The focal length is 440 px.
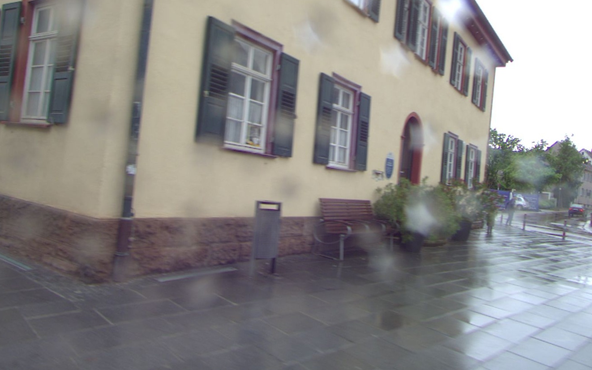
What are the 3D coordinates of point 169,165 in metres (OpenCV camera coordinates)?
(-1.49, -0.22, 5.26)

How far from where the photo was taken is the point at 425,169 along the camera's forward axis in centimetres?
1241

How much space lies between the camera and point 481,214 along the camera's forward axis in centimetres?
1244

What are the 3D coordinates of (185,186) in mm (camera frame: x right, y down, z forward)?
(-1352, 11, 5456)

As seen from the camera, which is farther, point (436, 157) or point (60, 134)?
point (436, 157)

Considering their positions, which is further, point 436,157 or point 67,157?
point 436,157

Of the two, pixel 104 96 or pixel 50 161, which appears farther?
pixel 50 161

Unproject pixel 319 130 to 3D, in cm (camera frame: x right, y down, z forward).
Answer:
(41, -92, 762)

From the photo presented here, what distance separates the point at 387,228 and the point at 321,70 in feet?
12.7

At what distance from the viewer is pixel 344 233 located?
738 centimetres

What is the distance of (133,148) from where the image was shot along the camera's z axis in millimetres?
4694

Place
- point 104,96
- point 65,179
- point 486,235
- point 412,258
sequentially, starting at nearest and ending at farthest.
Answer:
1. point 104,96
2. point 65,179
3. point 412,258
4. point 486,235

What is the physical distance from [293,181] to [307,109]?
1212 mm

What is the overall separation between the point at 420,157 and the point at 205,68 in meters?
8.14

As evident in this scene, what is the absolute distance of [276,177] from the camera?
688 centimetres

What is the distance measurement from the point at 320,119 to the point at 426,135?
5.60m

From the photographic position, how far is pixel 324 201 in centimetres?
778

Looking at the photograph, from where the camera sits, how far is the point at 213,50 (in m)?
5.53

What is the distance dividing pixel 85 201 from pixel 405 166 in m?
9.83

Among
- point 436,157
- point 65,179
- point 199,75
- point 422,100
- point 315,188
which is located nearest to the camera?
point 65,179

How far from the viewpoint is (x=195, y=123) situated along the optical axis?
552 cm

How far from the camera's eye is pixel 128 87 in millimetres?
4730

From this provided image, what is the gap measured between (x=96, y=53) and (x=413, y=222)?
6.44m
